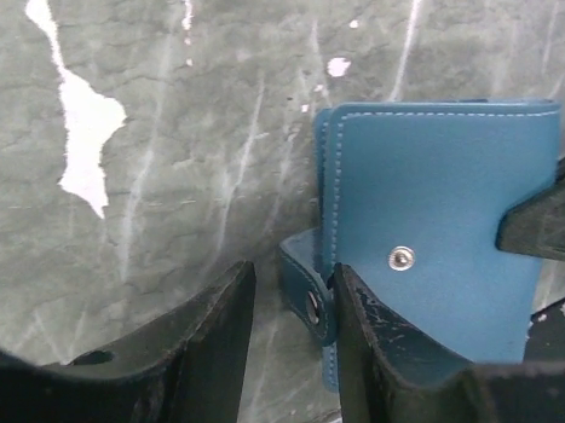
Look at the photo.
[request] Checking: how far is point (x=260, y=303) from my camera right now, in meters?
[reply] 0.166
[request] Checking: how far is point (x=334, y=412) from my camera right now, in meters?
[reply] 0.191
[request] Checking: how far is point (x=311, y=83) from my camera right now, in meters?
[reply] 0.157
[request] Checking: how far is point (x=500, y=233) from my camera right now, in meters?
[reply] 0.152
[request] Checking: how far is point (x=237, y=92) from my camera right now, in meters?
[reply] 0.147
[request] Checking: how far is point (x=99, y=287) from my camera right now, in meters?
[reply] 0.142
